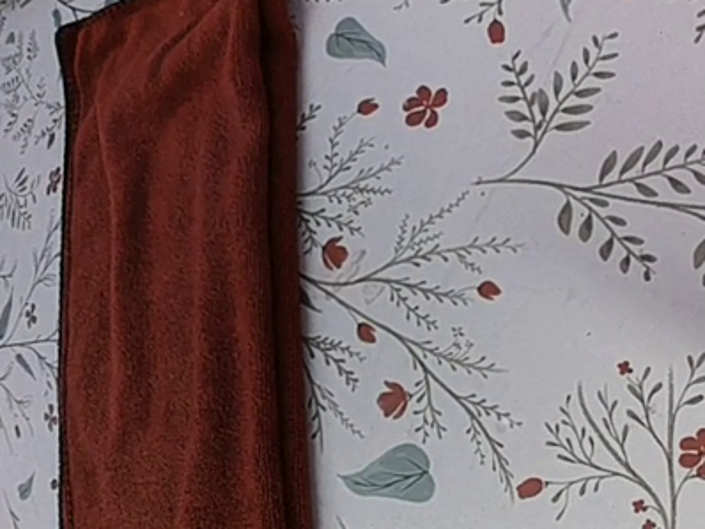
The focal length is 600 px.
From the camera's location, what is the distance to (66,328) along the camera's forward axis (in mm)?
286

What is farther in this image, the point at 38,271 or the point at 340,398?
the point at 38,271

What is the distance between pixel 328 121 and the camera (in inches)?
8.86

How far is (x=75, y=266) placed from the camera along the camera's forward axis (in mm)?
288

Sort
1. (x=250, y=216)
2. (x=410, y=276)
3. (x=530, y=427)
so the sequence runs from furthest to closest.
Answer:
(x=250, y=216) → (x=410, y=276) → (x=530, y=427)

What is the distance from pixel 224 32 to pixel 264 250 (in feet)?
0.319

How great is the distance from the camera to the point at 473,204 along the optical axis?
188mm

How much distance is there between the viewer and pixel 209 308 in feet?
0.725

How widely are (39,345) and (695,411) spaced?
31.5 cm

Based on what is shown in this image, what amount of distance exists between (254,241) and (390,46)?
0.088m

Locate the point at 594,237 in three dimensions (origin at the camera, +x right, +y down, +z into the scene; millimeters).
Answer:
(70, -8, 167)

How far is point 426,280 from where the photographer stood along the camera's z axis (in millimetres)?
192

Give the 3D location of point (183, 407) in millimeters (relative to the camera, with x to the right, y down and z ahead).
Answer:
(-67, 56, 228)

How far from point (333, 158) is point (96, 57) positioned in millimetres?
182

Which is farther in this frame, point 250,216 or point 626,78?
point 250,216

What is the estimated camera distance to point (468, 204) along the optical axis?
0.190 meters

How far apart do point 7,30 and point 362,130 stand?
0.391m

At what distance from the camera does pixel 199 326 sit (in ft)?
0.727

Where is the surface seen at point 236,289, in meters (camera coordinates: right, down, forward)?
(-0.042, 0.009, 0.216)

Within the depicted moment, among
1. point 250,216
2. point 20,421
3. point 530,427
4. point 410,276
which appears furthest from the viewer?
point 20,421

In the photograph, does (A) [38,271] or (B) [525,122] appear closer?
(B) [525,122]

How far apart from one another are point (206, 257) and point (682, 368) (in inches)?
6.66

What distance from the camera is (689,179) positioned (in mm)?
154
